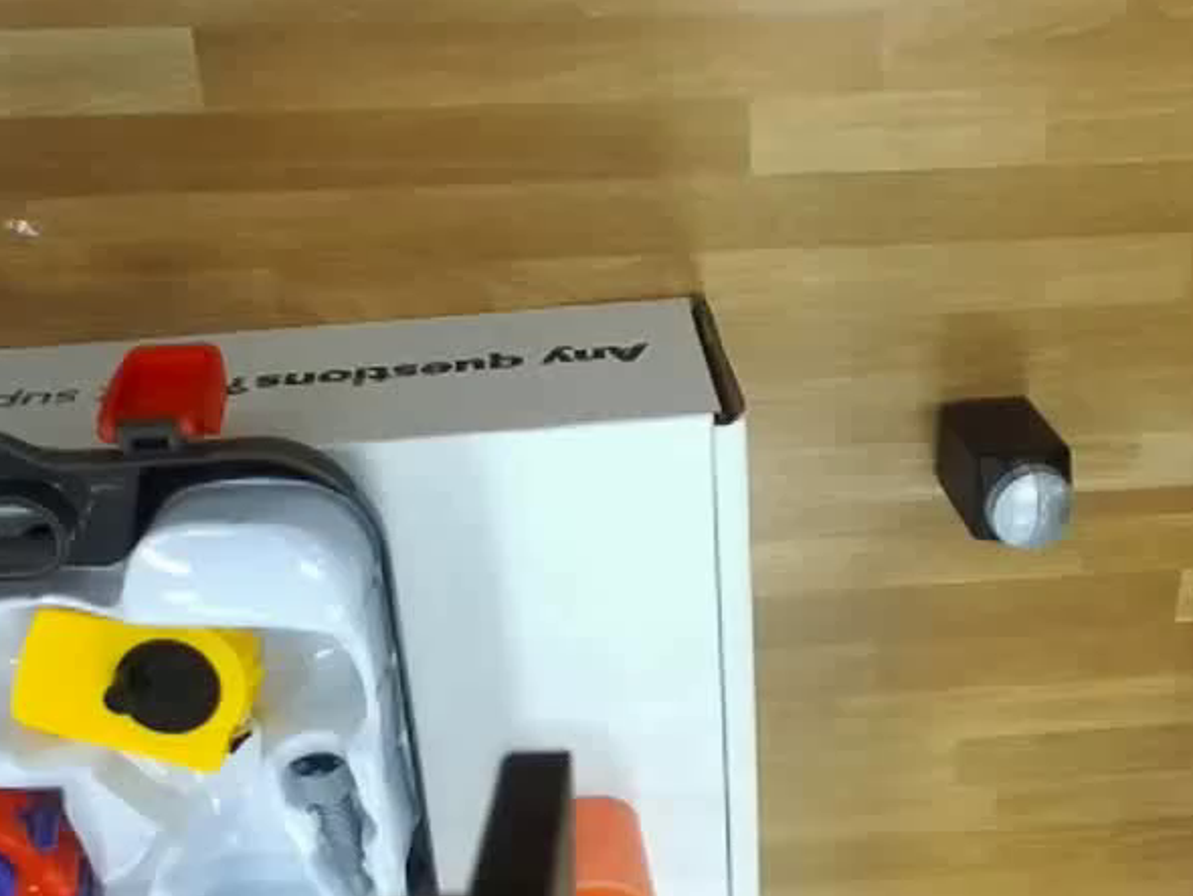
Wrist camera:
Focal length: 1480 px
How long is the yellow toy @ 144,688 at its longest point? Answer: 6.3 centimeters
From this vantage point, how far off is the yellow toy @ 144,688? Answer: 41.8 centimeters
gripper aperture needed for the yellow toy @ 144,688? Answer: 3.7 centimeters
